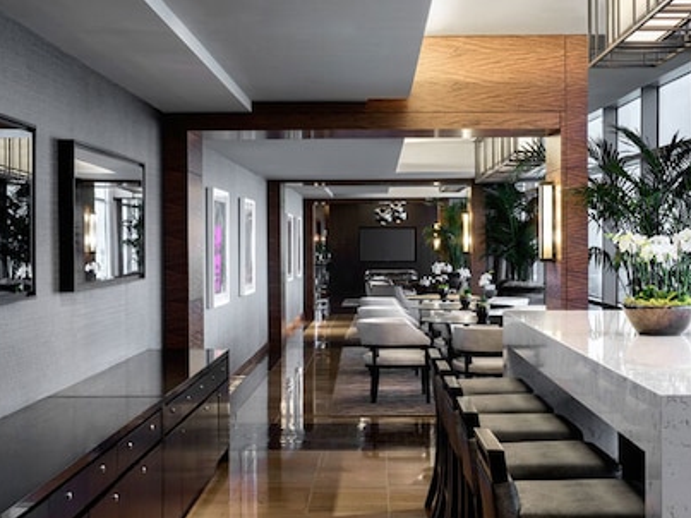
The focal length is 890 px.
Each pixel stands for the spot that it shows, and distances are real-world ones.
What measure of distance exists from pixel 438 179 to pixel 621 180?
602 centimetres

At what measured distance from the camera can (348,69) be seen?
5.20 meters

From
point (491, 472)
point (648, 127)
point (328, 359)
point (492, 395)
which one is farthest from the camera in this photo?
point (328, 359)

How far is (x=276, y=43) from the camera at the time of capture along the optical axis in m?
4.60

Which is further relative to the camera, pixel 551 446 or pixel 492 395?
pixel 492 395

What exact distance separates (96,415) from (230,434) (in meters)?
3.01

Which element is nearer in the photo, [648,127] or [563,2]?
[563,2]

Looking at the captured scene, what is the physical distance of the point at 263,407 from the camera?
25.4ft

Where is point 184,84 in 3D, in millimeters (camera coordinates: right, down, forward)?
(-962, -1040, 5328)

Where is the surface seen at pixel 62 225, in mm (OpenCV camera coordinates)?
(-1390, -164, 4399)

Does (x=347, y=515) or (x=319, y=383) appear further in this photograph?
(x=319, y=383)

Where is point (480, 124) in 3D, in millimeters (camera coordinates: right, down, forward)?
(945, -938, 6169)

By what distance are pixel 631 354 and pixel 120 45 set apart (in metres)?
2.73

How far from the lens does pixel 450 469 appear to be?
12.8 ft

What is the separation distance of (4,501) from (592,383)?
1.87 m

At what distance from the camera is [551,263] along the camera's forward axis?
661cm

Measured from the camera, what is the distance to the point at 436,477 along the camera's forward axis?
4693 millimetres

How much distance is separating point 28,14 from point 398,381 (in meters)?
5.99

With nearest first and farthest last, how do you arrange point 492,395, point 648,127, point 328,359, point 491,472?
point 491,472, point 492,395, point 648,127, point 328,359

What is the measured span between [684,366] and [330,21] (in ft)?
7.50

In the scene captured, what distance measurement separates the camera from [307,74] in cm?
539

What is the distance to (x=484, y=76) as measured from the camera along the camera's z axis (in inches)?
243

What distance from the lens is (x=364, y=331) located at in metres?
8.06
